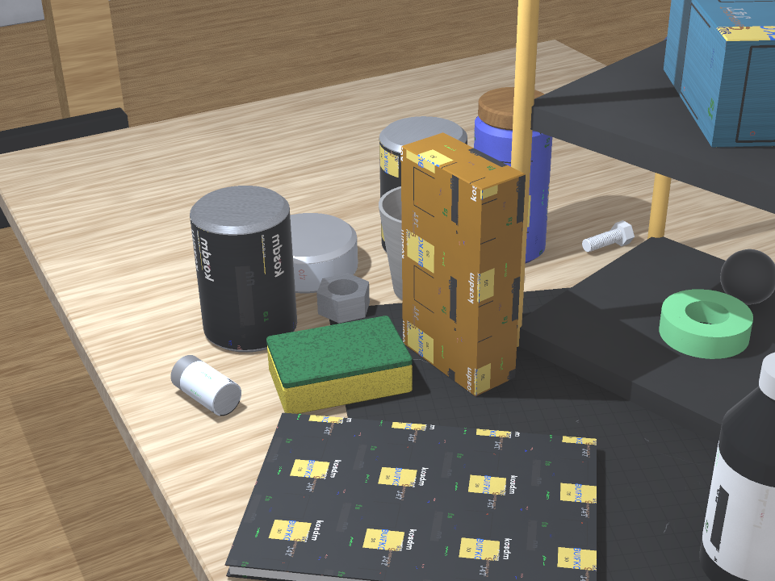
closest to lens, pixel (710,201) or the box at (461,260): the box at (461,260)
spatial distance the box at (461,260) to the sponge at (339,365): 115 mm
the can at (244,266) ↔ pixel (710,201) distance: 483 mm
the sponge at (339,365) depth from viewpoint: 810 mm
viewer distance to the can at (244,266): 838 mm
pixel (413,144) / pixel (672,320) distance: 231 mm
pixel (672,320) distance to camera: 841 mm
